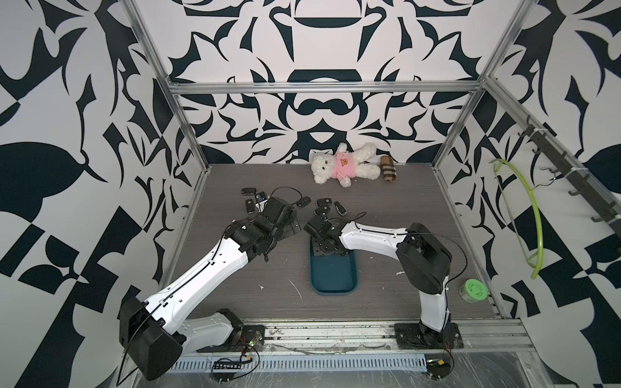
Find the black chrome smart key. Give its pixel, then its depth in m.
(340, 208), 1.051 m
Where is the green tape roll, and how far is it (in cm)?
(472, 291), 80.5 cm
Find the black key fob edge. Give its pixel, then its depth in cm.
(320, 202), 106.5 cm
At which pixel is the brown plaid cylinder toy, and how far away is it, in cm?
(389, 171), 116.0 cm
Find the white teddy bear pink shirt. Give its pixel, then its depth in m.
(344, 165), 1.112 m
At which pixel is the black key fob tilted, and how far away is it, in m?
(302, 202), 1.063 m
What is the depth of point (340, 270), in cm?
88.2
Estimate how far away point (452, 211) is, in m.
1.10
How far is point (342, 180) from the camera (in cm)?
110.2
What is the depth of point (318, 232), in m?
0.72
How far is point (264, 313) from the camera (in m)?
0.81
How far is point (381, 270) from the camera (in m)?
0.90
